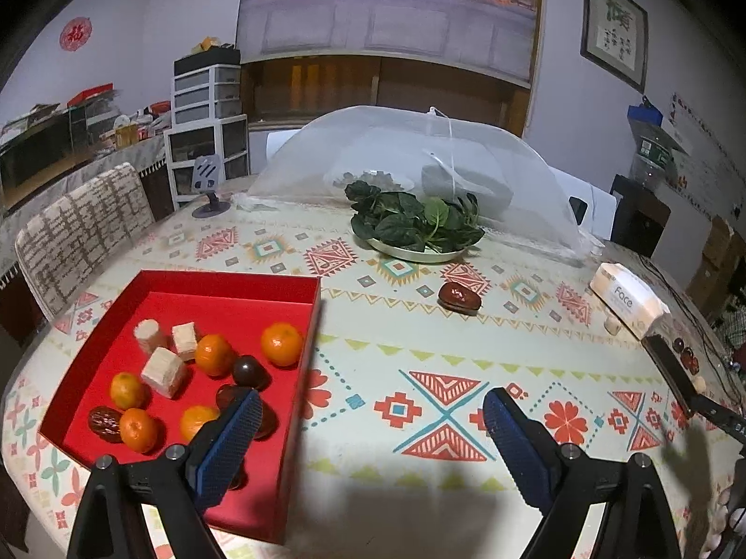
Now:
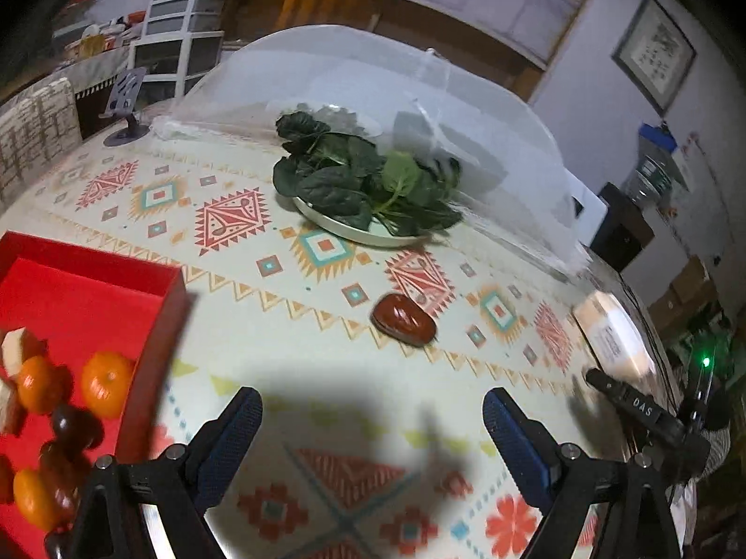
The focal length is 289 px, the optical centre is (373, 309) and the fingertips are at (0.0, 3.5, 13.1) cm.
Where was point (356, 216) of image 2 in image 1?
[414, 244]
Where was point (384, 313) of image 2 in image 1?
[445, 294]
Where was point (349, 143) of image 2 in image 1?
[399, 198]
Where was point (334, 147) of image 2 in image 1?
[388, 202]
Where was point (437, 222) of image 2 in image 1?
[468, 239]
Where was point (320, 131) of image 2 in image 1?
[374, 192]
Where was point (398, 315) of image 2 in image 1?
[455, 293]
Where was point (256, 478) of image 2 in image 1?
[385, 391]
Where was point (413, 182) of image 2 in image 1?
[446, 215]
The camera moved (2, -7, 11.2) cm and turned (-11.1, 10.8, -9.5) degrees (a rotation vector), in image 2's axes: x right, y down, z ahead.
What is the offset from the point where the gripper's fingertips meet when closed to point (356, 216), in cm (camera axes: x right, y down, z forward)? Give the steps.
Match in image 1: (414, 244)
Lens distortion: too large to triangulate
Estimated depth ≈ 24.5 cm
Right of the camera ≈ -1.4 cm
Down from the camera ≈ -8.2 cm
Offset = (right, down, depth) − fingertips = (-1.4, -8.2, 24.5) − (0.0, 3.5, 13.1) = (-1.4, -11.7, 11.4) cm
Between the fingers? no
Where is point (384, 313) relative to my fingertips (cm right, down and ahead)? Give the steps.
Match in image 1: (445, 294)
Lens distortion: small
Corrected for the turn = (445, 294) rotated by (11.1, -10.8, 9.5) degrees = (396, 246)
Parallax in y = 246 − 313 = -67 px
Pixels from centre = 246 − 309 = -63 px
Depth = (focal length × move down − pixels from centre × move ahead) / parallax = (289 × (-7) − (-63) × 11.2) / (-67) = (-2023 − (-705.6)) / (-67) = -1317.4 / (-67) = 19.7 cm
Right of the camera = (x − centre x) × depth / focal length = (384 − 373) × 19.7 / 289 = 0.7 cm
Down from the camera = (y − centre y) × depth / focal length = (313 − 309) × 19.7 / 289 = 0.3 cm
Offset = (right, down, depth) − fingertips = (0.7, 0.3, 19.7) − (0.0, 3.5, 13.1) = (0.7, -3.2, 6.6) cm
Between the fingers? no
